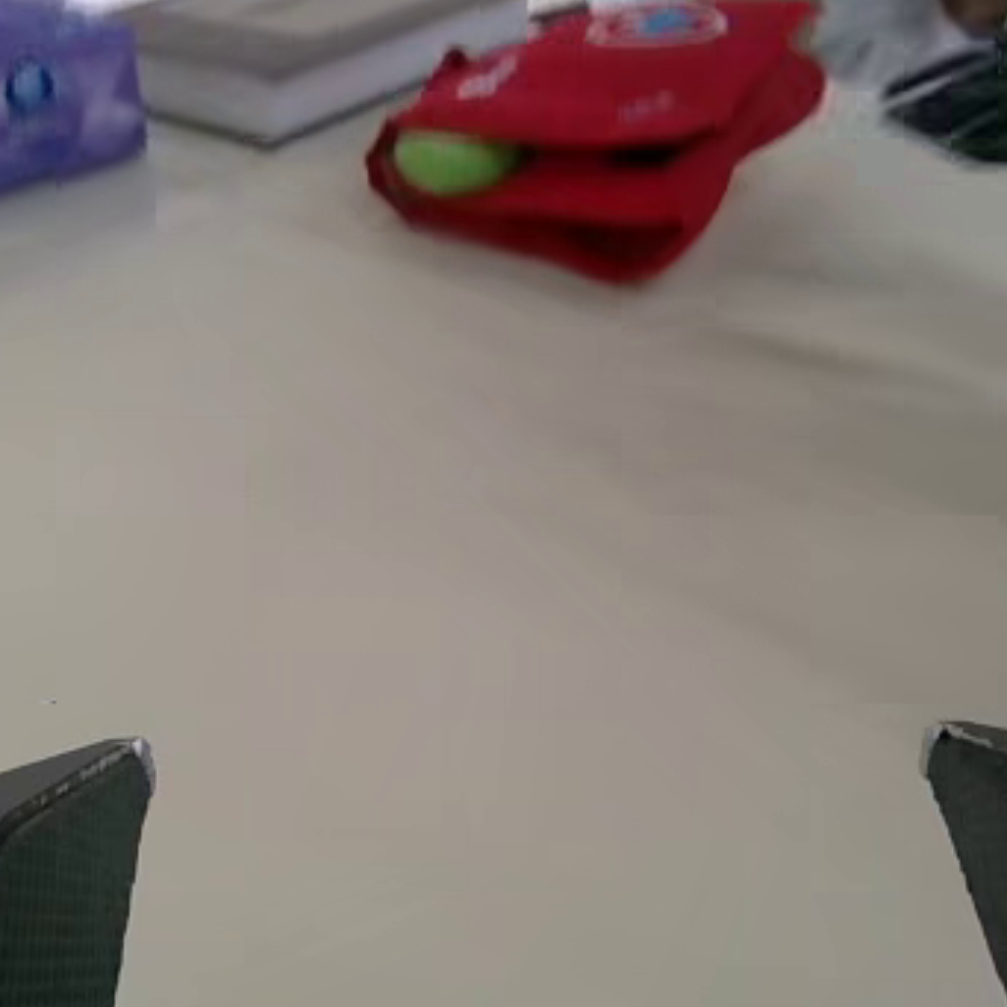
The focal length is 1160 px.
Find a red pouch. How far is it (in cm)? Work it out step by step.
Location: (640, 104)
Endpoints: (374, 188), (815, 111)
Size in pixels = √((815 − 374)² + (188 − 111)²) = 448 px
Physical size ≈ 19.4 cm
Depth = focal length × physical size / size in pixels = 1160 × 19.4 / 448 = 50.2 cm
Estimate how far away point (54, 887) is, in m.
0.08
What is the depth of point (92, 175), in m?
0.53
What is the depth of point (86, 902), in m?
0.09
